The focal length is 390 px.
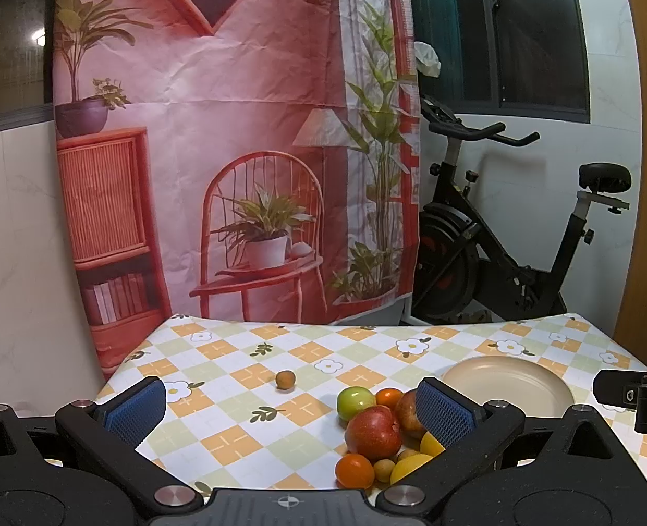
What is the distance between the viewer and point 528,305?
4.332 feet

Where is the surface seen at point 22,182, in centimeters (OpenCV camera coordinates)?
(-84.3, -24.9, 85.0)

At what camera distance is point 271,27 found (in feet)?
3.125

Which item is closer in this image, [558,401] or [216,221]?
[558,401]

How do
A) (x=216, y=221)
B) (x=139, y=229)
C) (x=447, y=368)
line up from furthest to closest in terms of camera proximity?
1. (x=216, y=221)
2. (x=139, y=229)
3. (x=447, y=368)

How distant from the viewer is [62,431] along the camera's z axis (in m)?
0.073

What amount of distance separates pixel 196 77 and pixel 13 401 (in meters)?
1.147

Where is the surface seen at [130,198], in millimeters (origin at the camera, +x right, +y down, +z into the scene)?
(-442, -155, 818)

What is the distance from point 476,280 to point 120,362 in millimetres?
1333

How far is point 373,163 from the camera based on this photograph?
133.1 centimetres

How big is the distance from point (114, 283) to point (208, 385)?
1.525ft

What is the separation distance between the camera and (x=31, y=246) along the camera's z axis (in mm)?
903

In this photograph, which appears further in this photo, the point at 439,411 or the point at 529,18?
the point at 529,18

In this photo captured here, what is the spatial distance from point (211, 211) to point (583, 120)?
1.493 meters

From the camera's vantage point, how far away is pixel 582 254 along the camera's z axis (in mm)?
1376

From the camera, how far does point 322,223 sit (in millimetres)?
1234

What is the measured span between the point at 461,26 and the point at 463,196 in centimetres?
102.4

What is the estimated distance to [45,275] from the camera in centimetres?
94.5

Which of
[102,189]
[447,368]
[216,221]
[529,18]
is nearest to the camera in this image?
[447,368]

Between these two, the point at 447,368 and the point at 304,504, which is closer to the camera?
the point at 304,504

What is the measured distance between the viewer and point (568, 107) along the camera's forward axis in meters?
1.339

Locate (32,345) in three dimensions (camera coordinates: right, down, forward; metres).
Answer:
(-0.900, 0.246, 0.947)

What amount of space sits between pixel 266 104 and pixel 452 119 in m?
0.866
